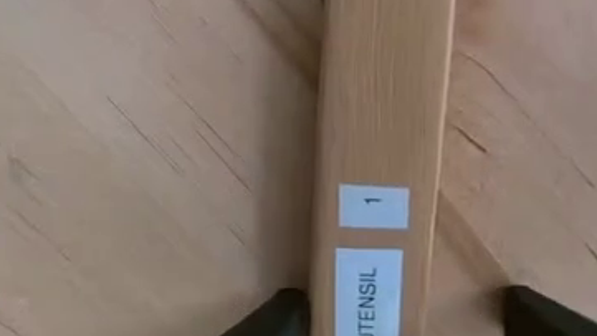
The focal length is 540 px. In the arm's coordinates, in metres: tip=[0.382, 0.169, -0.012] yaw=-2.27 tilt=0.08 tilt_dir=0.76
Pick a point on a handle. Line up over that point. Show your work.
Handle: pixel (376, 181)
Where the gripper would land: (411, 306)
Gap right in the picture ≈ -0.007 m
Gap up in the picture ≈ 0.030 m
Picture right, in the arm's axes = (cos(yaw), sin(yaw)) = (cos(-2.27), sin(-2.27)) = (-0.644, -0.765)
Picture up, in the arm's axes = (-sin(yaw), cos(yaw)) = (0.765, -0.644)
Move = gap right × picture right + gap up × picture up = -0.007 × (-0.644, -0.765) + 0.030 × (0.765, -0.644) = (0.027, -0.014) m
Goal = tip + move = (0.382, 0.169) + (0.027, -0.014) = (0.409, 0.155) m
Length of the move = √(0.027² + (-0.014)²) = 0.030 m
Lined up before the move (within 0.02 m)? 0.030 ≥ 0.02, so no
